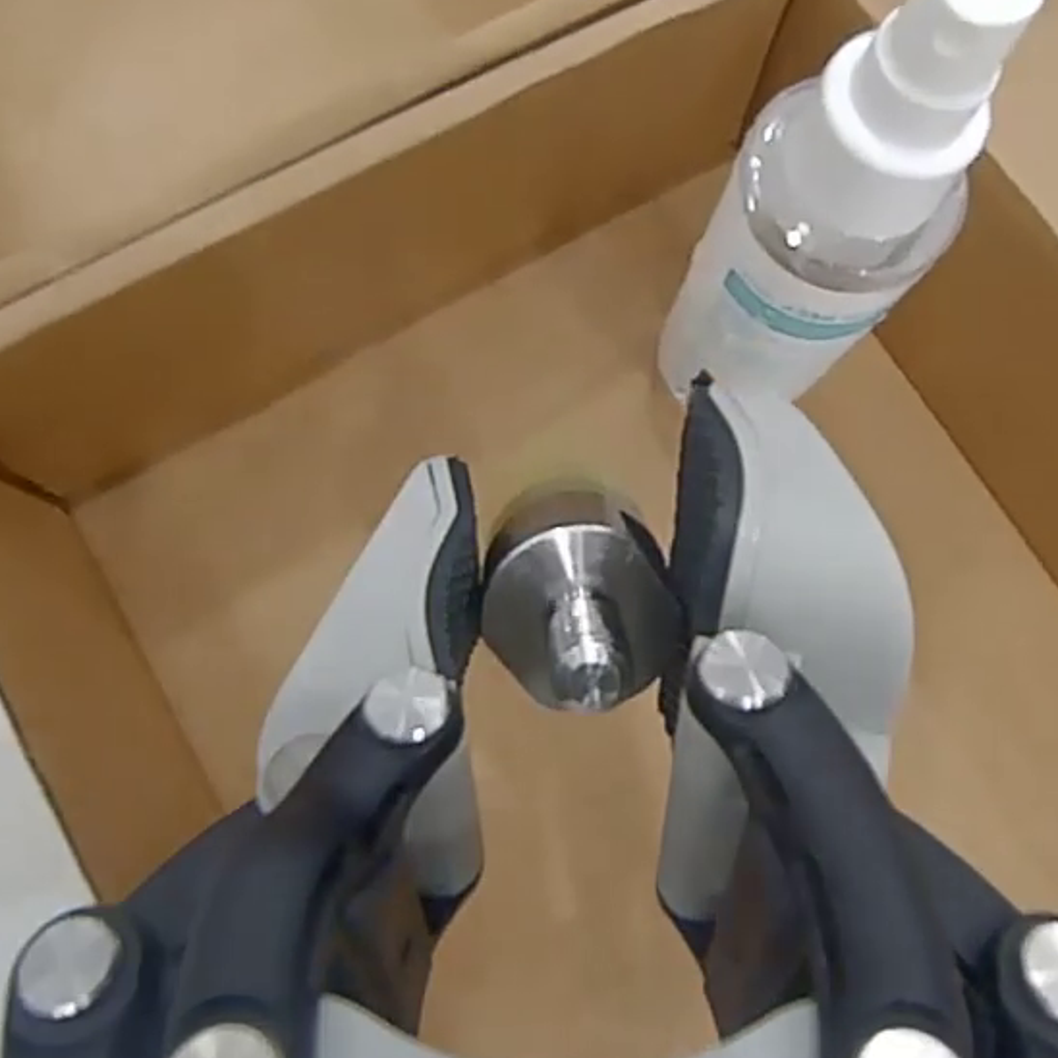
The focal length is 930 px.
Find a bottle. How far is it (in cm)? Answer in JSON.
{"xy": [842, 199], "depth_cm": 14.3}
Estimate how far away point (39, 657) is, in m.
0.171
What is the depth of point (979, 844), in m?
0.221
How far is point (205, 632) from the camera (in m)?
0.219
